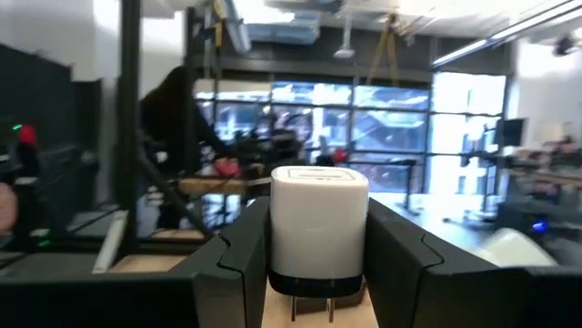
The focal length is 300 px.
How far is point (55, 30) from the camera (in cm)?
309.0
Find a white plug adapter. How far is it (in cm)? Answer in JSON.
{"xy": [318, 229], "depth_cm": 9.0}
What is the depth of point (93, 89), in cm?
334.3
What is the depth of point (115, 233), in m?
0.668
